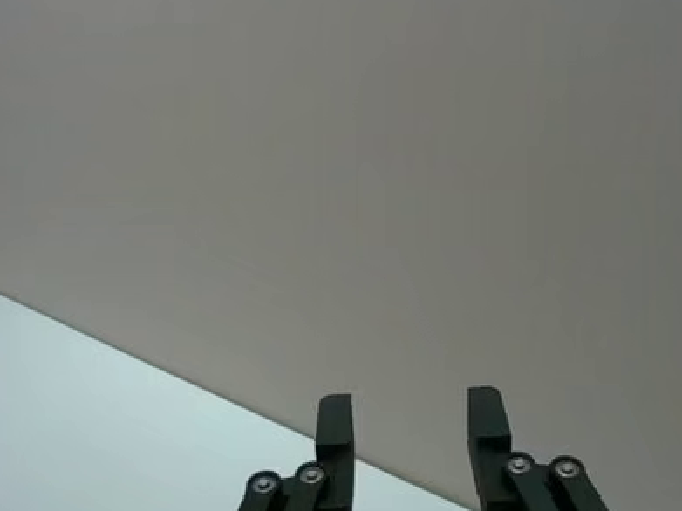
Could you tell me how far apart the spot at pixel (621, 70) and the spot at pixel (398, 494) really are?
27.8 centimeters
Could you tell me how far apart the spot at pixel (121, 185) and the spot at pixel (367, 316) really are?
24.3 centimeters
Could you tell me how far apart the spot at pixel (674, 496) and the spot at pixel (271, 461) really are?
24.5 centimeters
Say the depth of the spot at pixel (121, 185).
55.0 centimeters
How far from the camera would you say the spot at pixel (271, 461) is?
45.9 centimeters
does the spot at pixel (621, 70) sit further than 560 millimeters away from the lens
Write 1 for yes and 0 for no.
0
